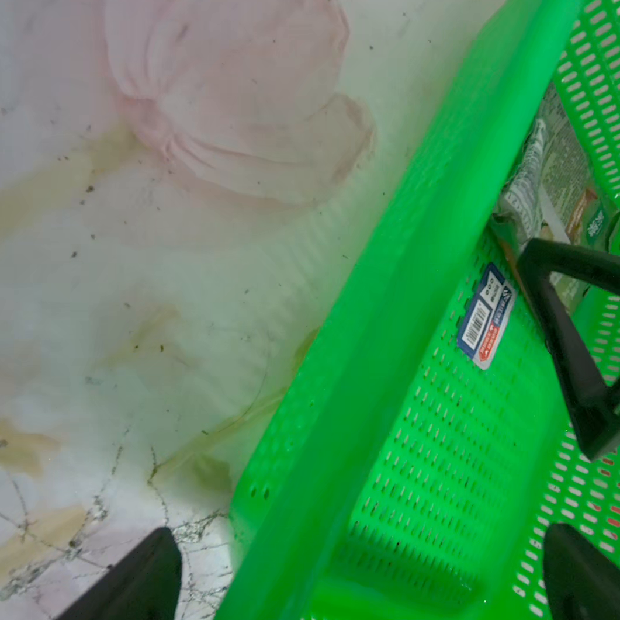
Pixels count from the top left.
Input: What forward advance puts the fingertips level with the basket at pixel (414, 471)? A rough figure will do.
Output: Ignoring sideways offset, the basket is ahead of the fingertips along the gripper's pointing direction by 0.10 meters.
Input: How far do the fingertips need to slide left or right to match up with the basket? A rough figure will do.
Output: The sideways correction needed to align the end effector with the basket is 0.03 meters right.
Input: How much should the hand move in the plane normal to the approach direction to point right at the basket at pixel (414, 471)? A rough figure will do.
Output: The alignment correction needed for the basket at pixel (414, 471) in the end effector's frame is 0.03 meters right and 0.08 meters down.
